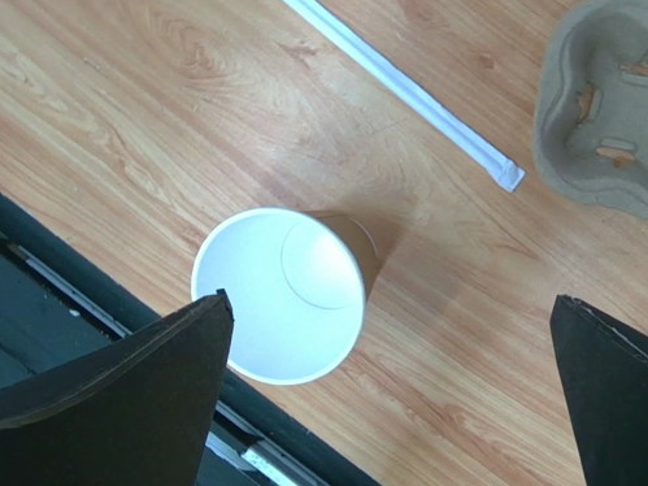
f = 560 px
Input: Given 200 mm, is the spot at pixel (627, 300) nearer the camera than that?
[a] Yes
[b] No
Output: [b]
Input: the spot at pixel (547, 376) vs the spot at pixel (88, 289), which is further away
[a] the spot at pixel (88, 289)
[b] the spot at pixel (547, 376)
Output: [a]
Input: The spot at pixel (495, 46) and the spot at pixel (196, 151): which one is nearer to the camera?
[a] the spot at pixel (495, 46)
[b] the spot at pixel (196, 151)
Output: [a]
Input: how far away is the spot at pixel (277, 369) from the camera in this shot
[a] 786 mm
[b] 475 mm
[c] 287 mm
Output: [c]
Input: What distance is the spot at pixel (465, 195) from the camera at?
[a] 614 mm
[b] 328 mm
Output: [b]
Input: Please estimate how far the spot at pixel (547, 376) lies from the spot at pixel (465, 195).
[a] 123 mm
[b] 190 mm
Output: [a]
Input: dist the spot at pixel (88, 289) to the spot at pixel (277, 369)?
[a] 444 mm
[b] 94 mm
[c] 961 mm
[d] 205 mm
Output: [d]
